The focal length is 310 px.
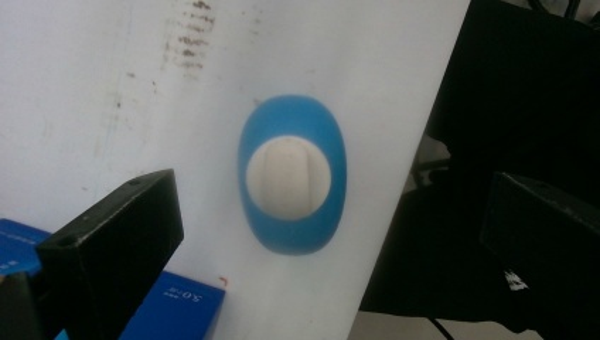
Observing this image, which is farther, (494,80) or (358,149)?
(494,80)

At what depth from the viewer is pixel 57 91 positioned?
30.0 centimetres

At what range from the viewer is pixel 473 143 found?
405 mm

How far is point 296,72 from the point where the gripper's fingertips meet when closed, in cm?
20.7

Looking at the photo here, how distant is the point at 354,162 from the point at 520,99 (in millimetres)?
239

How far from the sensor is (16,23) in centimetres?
29.2

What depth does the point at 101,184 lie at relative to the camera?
0.311 meters

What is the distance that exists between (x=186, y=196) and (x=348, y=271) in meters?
0.184

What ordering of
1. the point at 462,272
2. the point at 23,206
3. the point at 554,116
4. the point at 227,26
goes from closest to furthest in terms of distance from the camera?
1. the point at 227,26
2. the point at 23,206
3. the point at 554,116
4. the point at 462,272

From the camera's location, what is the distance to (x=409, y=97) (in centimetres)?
29.5

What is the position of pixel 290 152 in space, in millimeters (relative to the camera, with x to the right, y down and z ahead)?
(-3, -6, 109)

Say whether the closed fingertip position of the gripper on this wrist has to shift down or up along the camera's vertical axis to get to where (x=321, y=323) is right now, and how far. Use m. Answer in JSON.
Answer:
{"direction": "down", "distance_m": 0.157}

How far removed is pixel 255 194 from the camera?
0.116m

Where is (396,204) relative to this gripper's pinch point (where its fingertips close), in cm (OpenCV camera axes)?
(8.8, 2.7, 19.7)

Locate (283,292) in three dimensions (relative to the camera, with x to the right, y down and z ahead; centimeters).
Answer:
(-1.8, 12.9, 32.4)

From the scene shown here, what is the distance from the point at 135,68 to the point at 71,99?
0.072 m

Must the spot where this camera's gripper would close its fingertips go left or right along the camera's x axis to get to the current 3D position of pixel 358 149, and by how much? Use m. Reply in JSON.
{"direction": "right", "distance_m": 0.048}

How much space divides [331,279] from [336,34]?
0.244 meters

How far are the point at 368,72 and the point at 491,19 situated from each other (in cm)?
21.7

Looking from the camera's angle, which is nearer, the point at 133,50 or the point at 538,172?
the point at 133,50

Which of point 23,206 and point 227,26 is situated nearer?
point 227,26

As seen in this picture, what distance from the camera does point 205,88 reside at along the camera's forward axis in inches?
11.70

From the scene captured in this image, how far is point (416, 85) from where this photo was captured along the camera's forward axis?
0.293 m

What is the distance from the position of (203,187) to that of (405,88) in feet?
0.726

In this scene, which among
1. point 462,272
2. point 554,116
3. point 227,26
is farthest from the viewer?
point 462,272

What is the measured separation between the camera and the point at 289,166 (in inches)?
4.32

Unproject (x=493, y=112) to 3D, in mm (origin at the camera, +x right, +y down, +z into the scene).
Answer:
(243, -73, 385)
